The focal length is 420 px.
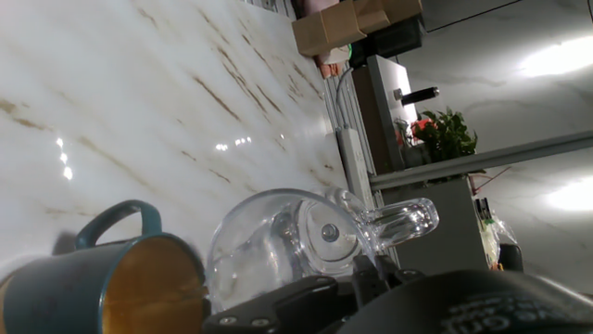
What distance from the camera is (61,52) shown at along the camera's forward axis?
13.04 inches

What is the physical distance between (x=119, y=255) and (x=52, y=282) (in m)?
0.045

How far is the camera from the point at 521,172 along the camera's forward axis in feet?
10.221

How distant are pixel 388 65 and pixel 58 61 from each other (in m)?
2.256

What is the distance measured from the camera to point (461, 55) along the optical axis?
3429mm

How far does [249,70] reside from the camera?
0.601 m

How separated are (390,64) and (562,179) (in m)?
1.600

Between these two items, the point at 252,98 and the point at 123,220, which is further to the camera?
the point at 252,98

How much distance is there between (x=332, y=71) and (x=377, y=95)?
1.381 meters

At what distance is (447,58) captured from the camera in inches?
136.68

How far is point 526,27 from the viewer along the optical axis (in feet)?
10.663

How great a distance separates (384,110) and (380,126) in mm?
85

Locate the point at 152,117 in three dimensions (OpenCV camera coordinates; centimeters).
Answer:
(-14.5, -5.0, 40.5)

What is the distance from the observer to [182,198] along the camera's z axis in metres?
0.417

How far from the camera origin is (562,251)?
2.997 meters

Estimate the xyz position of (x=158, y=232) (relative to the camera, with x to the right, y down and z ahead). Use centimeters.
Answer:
(-8.2, 3.6, 24.1)

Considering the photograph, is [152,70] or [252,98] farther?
[252,98]

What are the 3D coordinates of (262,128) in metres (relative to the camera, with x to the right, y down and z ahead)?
(-0.057, -0.058, 0.597)

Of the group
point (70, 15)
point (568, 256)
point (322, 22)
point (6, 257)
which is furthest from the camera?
point (568, 256)

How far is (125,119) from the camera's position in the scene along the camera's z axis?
1.228 feet

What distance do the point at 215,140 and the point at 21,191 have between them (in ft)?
0.755

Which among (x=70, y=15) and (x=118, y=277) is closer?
(x=118, y=277)

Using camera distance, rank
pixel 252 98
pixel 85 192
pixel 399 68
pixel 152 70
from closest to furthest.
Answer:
pixel 85 192 → pixel 152 70 → pixel 252 98 → pixel 399 68
